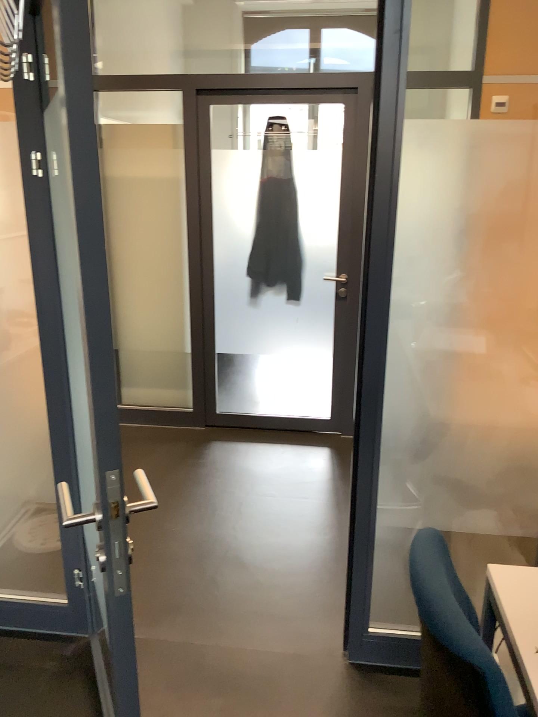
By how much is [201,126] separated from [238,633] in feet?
8.73

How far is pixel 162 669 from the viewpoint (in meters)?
1.98

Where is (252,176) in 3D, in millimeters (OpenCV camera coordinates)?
(-93, -1032, 3533)

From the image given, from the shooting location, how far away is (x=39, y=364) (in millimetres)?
1930

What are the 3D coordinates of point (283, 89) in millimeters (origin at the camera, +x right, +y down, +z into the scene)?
(83, -1436, 3279)

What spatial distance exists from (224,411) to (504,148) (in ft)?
8.70

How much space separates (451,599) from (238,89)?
3062 millimetres

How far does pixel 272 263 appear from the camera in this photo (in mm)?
3654

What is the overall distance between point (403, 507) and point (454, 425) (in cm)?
32

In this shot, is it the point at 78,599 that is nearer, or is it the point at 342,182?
the point at 78,599

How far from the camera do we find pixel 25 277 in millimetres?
1876

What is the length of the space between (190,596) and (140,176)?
2459mm

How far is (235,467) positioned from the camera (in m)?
3.42

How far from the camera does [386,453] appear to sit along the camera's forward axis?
1883 millimetres

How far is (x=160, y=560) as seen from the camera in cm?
254

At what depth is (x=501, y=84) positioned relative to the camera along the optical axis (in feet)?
10.4

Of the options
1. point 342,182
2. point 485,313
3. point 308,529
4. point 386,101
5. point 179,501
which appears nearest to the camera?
point 386,101

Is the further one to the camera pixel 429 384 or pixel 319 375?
pixel 319 375

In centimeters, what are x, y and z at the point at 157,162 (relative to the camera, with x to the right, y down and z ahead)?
(-67, -113, 358)

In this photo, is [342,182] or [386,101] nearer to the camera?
[386,101]

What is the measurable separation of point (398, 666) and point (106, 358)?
1641mm

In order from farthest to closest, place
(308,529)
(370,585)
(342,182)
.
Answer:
1. (342,182)
2. (308,529)
3. (370,585)

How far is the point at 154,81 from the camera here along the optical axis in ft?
10.9
